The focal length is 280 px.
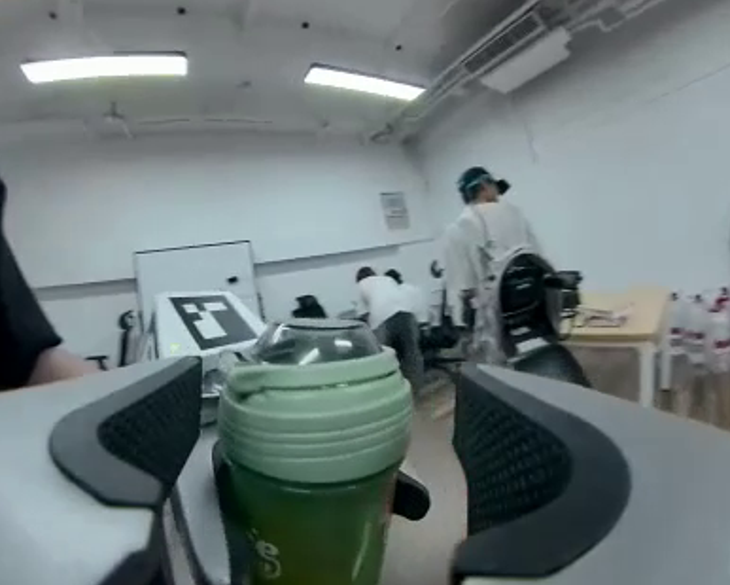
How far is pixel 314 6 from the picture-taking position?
1.597m

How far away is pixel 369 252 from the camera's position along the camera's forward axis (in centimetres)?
385.6

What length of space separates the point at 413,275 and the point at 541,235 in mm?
1796

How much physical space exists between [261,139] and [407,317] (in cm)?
269.1

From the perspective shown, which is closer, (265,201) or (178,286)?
(178,286)

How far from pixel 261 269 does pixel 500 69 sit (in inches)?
130.11

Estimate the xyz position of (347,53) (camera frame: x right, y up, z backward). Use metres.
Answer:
(-0.113, 2.392, -2.255)

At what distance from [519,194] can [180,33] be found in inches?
152.82

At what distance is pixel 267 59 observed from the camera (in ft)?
6.753

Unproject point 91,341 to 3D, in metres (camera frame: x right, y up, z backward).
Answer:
(-2.689, -0.655, -2.162)

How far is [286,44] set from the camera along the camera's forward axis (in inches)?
76.20

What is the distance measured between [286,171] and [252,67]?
130.7 cm

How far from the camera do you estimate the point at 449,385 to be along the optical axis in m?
2.804

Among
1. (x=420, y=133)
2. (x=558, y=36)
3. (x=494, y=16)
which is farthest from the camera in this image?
(x=420, y=133)

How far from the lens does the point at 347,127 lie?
10.750 ft

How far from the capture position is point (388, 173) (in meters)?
3.961

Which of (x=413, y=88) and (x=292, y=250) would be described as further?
(x=292, y=250)

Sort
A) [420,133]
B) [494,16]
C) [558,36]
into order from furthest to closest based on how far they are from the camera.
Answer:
[420,133], [494,16], [558,36]

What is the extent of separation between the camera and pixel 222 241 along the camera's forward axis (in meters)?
2.834

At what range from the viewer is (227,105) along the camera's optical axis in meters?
2.543

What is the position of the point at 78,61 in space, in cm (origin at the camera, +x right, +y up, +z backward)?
(-188.1, 142.8, -89.6)

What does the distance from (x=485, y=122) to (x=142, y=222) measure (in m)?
4.232
